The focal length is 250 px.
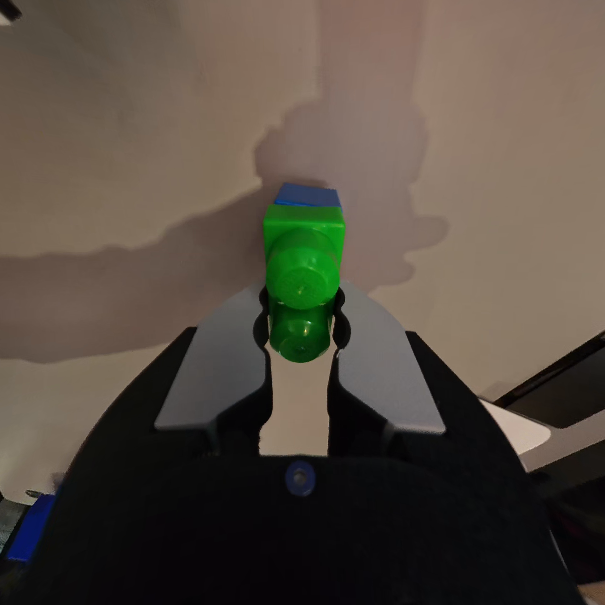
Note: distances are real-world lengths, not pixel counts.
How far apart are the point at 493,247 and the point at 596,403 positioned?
0.848 ft

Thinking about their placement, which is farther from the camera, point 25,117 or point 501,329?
point 501,329

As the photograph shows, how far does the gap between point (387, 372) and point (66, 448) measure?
1.751 ft

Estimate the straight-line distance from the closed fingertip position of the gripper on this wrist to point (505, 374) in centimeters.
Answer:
25.5

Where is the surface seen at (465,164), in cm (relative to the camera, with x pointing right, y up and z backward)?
(10.2, 8.7, -15.9)

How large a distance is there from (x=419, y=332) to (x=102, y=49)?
0.948 ft

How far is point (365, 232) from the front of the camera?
0.186m

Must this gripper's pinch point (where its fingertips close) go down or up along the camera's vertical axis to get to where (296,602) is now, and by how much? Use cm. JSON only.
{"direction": "down", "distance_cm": 5.2}

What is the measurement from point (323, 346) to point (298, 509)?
68 mm

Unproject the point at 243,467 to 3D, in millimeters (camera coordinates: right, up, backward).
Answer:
(-12, -33, -51)

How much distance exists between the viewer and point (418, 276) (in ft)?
0.670

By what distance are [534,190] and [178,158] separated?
0.761 feet

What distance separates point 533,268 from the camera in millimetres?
196

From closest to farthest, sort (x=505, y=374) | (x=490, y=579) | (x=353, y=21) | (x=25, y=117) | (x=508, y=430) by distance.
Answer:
1. (x=490, y=579)
2. (x=353, y=21)
3. (x=25, y=117)
4. (x=505, y=374)
5. (x=508, y=430)

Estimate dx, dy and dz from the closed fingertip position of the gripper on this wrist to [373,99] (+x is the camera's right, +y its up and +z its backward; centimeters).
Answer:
(4.0, 10.5, 0.1)

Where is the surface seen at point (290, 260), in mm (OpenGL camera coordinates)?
(-4, 14, -86)

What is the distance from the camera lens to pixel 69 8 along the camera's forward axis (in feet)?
0.418

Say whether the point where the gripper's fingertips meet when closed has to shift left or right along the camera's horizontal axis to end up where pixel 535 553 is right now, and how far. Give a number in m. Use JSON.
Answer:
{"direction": "right", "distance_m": 0.040}

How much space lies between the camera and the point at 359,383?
0.073m

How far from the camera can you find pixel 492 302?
0.215 metres

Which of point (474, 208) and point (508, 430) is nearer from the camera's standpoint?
point (474, 208)

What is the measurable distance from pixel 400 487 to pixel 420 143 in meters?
0.177

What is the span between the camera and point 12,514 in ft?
8.893

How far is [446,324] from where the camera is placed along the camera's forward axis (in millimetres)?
230

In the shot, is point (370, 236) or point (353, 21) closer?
point (353, 21)

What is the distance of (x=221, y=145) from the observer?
15.9cm

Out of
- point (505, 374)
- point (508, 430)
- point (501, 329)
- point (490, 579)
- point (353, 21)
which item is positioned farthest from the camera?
point (508, 430)
